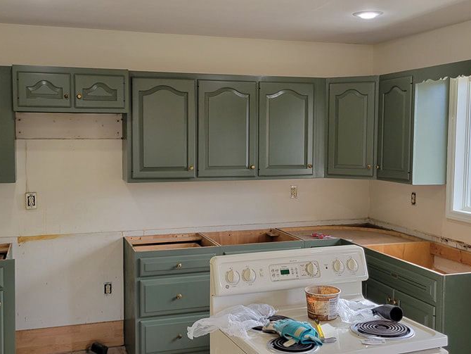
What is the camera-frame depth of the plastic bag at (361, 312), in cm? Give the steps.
Edge pixels: (338, 304), (380, 305)
True size across the line of sight ≈ 18.3 cm
Size in the image = sqrt((380 - 338)^2 + (305 - 304)^2) = 42 px
Focal length ≈ 570 px
Distance = focal length * true size / size in the image = 570 * 18.3 / 42 = 248.4 cm
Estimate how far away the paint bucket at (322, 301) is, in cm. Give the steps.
Edge pixels: (322, 285), (322, 321)
True size across the line of sight ≈ 15.2 cm
Size in the image = 321 - 285 = 36 px
Distance = focal length * true size / size in the image = 570 * 15.2 / 36 = 240.7 cm
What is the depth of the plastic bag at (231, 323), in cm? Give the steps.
Edge pixels: (188, 326), (269, 321)
True size across the line of sight ≈ 33.8 cm
Size in the image = sqrt((269 - 188)^2 + (326 - 321)^2) = 81 px
Distance = focal length * true size / size in the image = 570 * 33.8 / 81 = 237.9 cm
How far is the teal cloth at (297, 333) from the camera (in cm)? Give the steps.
Edge pixels: (271, 328), (322, 338)
True size across the line of sight ≈ 19.2 cm
Size in the image = sqrt((322 - 271)^2 + (338 - 328)^2) = 52 px
Distance = focal length * true size / size in the image = 570 * 19.2 / 52 = 210.5 cm
